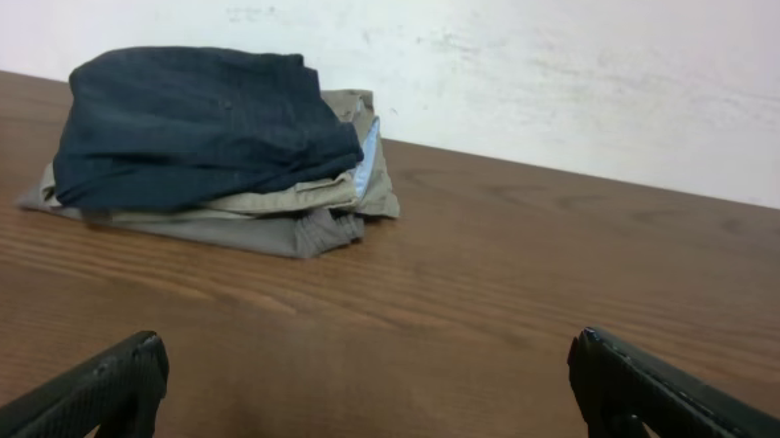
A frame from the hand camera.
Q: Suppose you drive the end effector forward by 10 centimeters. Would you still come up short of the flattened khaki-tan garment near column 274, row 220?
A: Yes
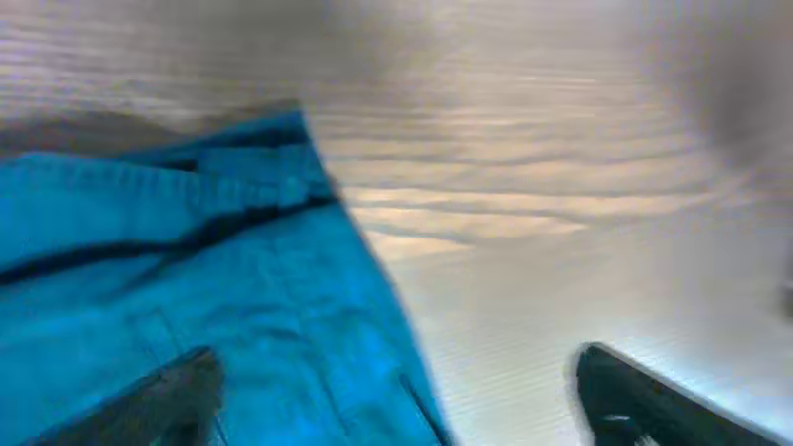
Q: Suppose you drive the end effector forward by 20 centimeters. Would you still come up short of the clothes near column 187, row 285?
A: No
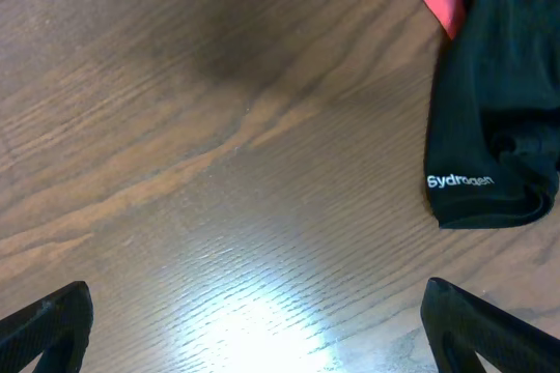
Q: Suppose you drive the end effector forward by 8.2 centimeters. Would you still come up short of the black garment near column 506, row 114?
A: Yes
